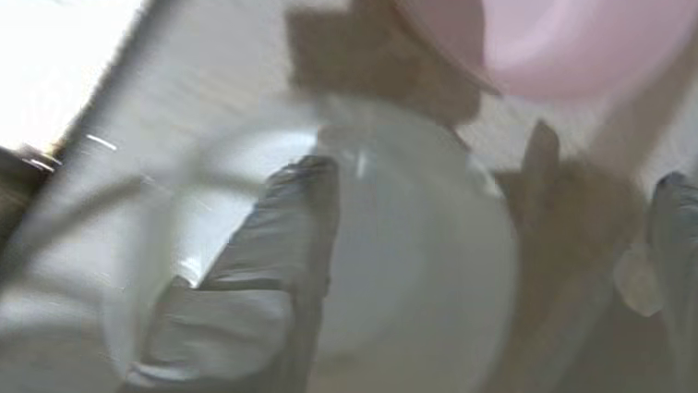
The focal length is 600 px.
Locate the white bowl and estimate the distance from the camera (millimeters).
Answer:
[407,285], 240 millimeters

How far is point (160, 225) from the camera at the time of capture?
222mm

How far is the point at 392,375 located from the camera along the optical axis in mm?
239

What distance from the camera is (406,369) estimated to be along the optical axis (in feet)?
0.783

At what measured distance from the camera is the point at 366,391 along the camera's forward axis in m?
0.238

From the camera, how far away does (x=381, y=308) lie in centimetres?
24.0
